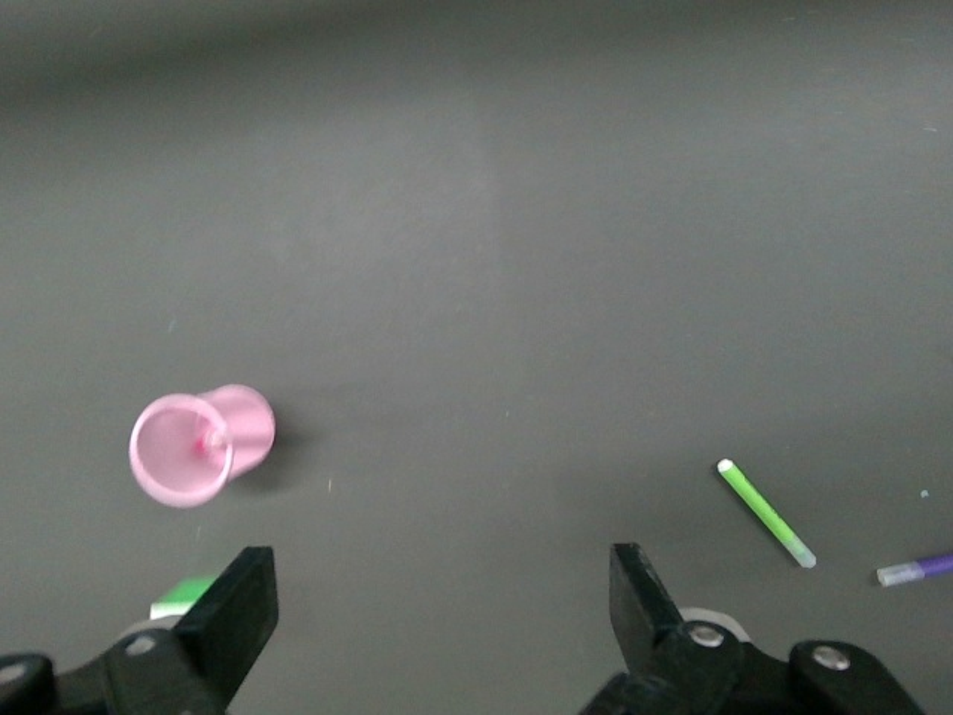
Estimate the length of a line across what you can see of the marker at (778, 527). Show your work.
Actual span ≈ 13.7 cm
Endpoints: (720, 461), (812, 566)
Apparent span = √((812 − 720)² + (566 − 461)²) = 140 px
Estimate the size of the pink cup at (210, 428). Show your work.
Actual span ≈ 13.1 cm
Endpoints: (139, 481), (259, 393)
Apparent span = √((259 − 139)² + (481 − 393)²) = 149 px
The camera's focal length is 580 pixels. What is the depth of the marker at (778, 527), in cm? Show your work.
Distance = focal length × actual span ÷ apparent span = 580 × 13.7 ÷ 140 = 56.8 cm
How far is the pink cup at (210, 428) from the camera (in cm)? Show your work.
Distance = focal length × actual span ÷ apparent span = 580 × 13.1 ÷ 149 = 51.0 cm
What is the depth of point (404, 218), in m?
0.555
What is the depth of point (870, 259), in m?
0.532
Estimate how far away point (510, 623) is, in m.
0.581
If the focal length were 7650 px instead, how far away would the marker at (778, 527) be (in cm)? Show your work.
Distance = focal length × actual span ÷ apparent span = 7650 × 13.7 ÷ 140 = 748.6 cm
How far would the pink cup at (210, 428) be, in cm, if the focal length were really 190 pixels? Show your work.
Distance = focal length × actual span ÷ apparent span = 190 × 13.1 ÷ 149 = 16.7 cm
